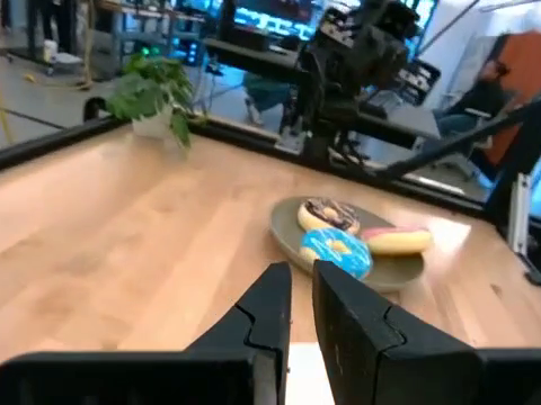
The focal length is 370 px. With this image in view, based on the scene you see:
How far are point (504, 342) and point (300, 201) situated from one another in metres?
0.292

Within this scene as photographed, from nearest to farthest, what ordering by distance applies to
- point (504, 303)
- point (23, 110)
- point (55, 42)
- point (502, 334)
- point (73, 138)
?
point (502, 334) < point (504, 303) < point (73, 138) < point (23, 110) < point (55, 42)

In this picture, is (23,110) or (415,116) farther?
(23,110)

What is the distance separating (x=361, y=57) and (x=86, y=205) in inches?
15.64

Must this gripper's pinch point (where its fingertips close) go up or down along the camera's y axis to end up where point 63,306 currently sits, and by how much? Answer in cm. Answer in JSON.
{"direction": "down", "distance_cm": 6.4}

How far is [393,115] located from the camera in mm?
1205

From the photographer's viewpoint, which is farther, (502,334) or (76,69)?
(76,69)

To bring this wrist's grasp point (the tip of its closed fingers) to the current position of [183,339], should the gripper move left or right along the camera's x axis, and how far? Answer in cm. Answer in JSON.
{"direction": "left", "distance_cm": 7.9}

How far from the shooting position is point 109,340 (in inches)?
10.71

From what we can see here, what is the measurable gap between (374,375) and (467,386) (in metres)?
0.026

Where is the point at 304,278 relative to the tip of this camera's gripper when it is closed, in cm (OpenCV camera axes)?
(2.9, 6.4, 29.3)

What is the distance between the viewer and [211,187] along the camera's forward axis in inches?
21.90

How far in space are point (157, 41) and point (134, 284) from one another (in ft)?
15.898

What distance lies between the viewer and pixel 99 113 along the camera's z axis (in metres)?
0.687

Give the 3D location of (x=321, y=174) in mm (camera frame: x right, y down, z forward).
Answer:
(101, -55, 729)

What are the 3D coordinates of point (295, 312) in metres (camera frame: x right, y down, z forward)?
(0.024, 0.106, 0.351)

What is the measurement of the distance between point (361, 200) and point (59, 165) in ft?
1.596

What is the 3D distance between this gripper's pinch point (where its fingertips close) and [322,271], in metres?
0.016

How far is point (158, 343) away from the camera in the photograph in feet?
0.921

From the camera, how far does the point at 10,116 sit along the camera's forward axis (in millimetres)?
2707

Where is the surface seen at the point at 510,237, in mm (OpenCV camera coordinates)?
(426, 63, 651)

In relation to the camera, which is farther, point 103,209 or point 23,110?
point 23,110

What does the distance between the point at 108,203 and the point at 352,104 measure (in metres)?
0.444

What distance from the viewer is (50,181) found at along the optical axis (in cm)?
45.4

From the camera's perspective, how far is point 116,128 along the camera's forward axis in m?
0.676

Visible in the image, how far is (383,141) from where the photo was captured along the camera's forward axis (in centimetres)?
113.8

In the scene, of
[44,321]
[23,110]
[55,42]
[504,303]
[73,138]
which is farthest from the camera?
[55,42]
